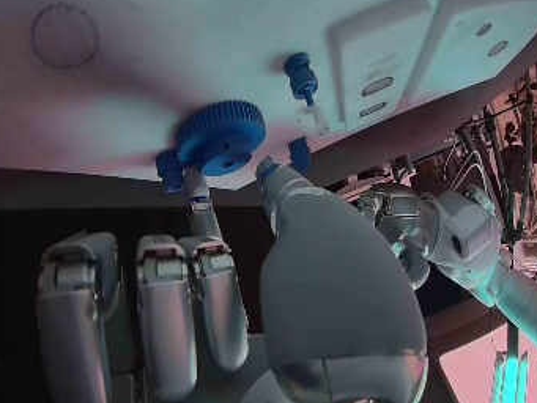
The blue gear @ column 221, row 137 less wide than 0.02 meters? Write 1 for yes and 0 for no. 0
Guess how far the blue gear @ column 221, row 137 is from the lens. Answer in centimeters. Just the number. 12.4
